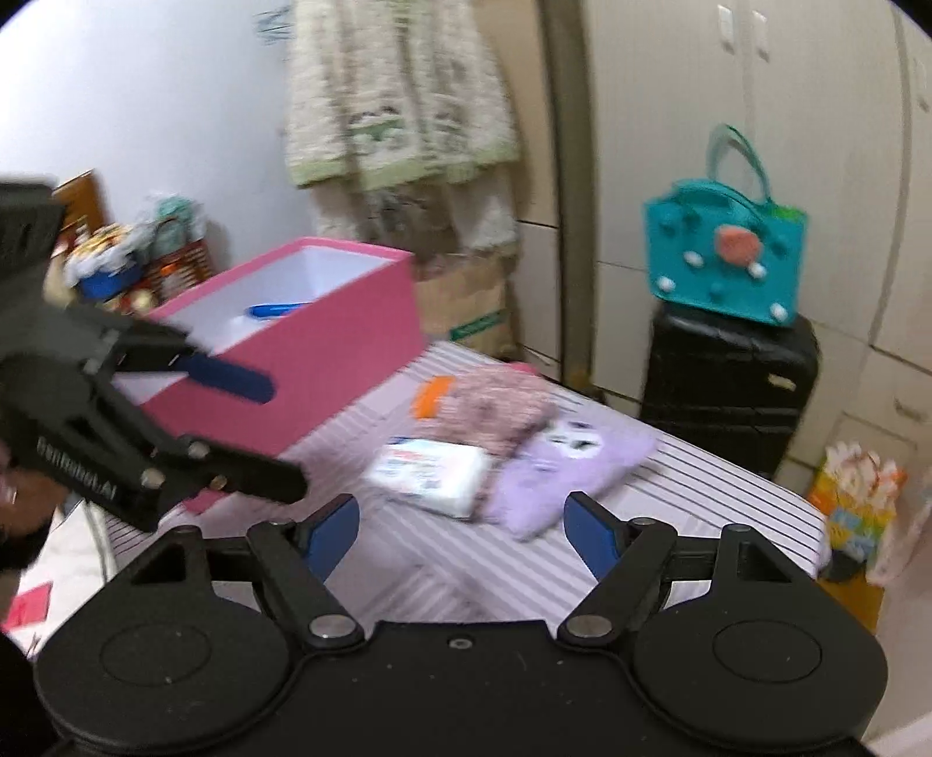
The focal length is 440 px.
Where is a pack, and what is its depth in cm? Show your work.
Position in the image: (431, 474)
Edge pixels: (415, 505), (438, 441)
Apparent size = √((438 − 415)² + (505 − 441)²) = 68 px
Actual size ≈ 4.6 cm
Distance from the camera = focal length × actual size ÷ apparent size = 440 × 4.6 ÷ 68 = 29.8 cm
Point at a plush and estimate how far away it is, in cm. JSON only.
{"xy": [558, 466], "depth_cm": 26.3}
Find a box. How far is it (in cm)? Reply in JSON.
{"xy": [320, 359], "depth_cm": 34.9}
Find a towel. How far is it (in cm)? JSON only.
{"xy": [402, 88], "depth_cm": 78.0}
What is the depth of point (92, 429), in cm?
10.1
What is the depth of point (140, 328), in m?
0.182
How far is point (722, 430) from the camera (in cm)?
74.9
